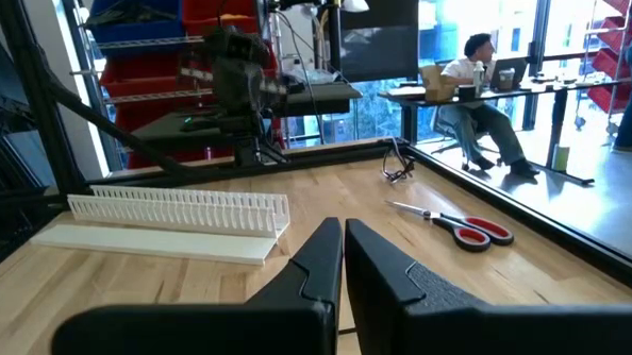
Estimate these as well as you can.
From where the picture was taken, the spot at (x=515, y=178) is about 117.4 inches away.
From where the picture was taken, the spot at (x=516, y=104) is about 140.7 inches away.
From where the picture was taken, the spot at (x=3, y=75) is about 93.5 inches away.
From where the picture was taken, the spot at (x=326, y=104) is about 43.7 inches away.
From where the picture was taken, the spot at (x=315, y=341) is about 1.4 inches away.
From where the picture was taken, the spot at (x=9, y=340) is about 13.3 inches away.
